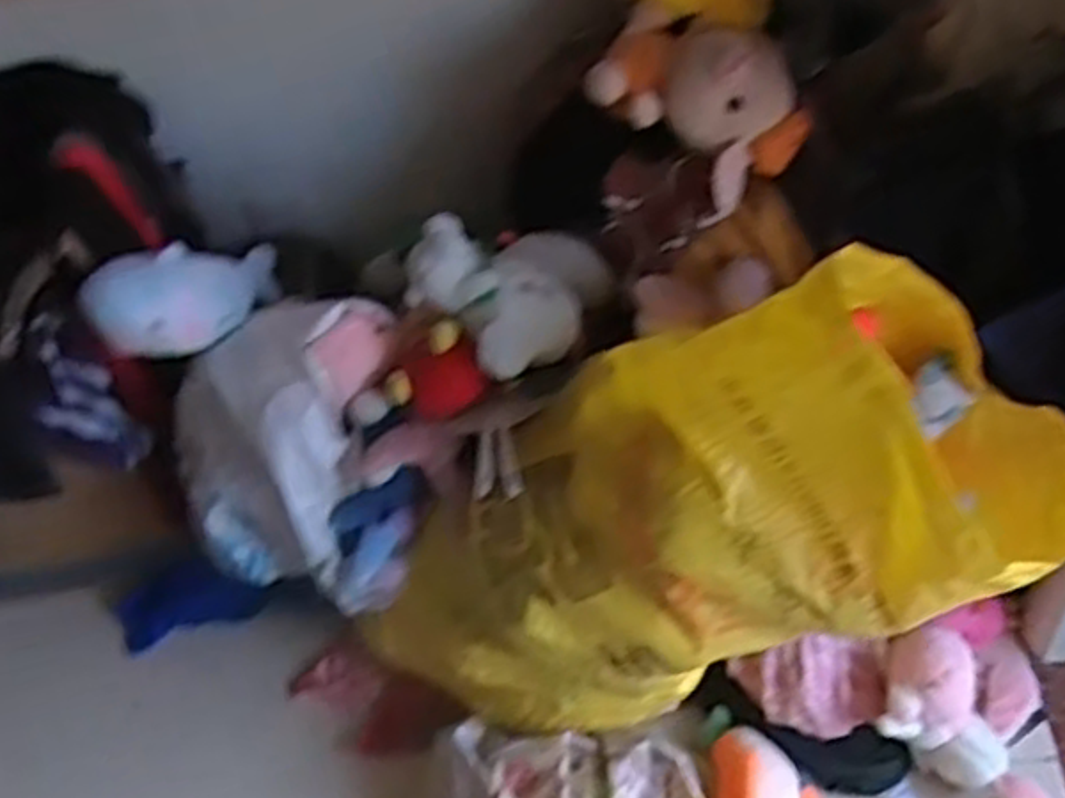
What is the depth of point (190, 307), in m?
1.250
